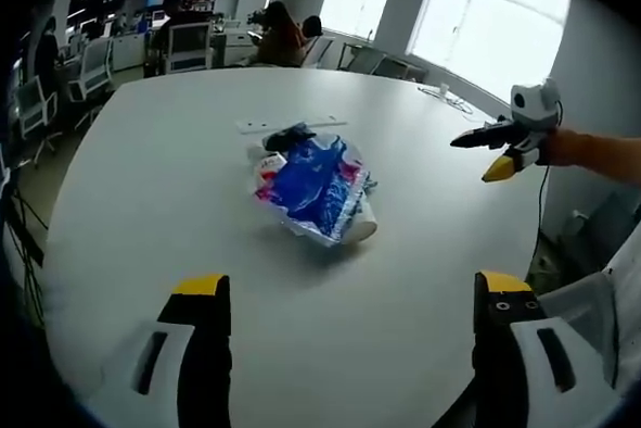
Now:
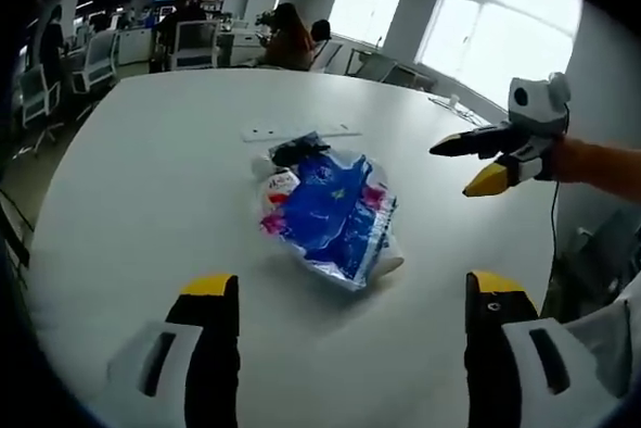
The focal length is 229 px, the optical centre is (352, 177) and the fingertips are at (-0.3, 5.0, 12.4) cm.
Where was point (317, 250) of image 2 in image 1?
[297, 210]
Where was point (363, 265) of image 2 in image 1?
[338, 225]
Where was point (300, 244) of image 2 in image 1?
[284, 206]
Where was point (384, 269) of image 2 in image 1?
[360, 234]
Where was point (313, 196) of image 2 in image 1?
[299, 171]
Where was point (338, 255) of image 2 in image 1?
[316, 216]
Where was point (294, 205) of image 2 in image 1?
[282, 179]
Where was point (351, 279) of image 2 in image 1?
[327, 236]
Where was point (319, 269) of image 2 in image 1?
[299, 226]
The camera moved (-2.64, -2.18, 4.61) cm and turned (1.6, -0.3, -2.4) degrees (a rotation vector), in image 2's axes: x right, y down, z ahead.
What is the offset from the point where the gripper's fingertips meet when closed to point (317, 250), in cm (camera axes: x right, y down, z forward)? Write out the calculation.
Match in image 1: (297, 210)
Lens distortion: small
Corrected for the turn = (297, 210) rotated by (-1.6, 0.3, 2.4) degrees = (297, 214)
Disparity in y = 214 - 250 = -36 px
Pixels from centre = 214 - 177 = 37 px
Depth = (focal length * move down - pixels from centre * move ahead) / disparity = (229 * (-2.18) - 37 * 4.61) / (-36) = (-499.22 - 170.57) / (-36) = -669.79 / (-36) = 18.6 cm
Right of the camera: about -3.0 cm
Down from the camera: about 6.2 cm
From the fingertips = (right, down, depth) - fingertips = (-3.0, 6.2, 18.6) - (-0.3, 5.0, 12.4) = (-2.7, 1.2, 6.2) cm
Between the fingers? no
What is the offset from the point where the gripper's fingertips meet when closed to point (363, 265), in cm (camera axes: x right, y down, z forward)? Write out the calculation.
Match in image 1: (338, 225)
Lens distortion: too large to triangulate
Depth: about 19.8 cm
Right of the camera: about 1.1 cm
Down from the camera: about 8.1 cm
From the fingertips = (right, down, depth) - fingertips = (1.1, 8.1, 19.8) - (-0.3, 5.0, 12.4) = (1.4, 3.1, 7.4) cm
Between the fingers? no
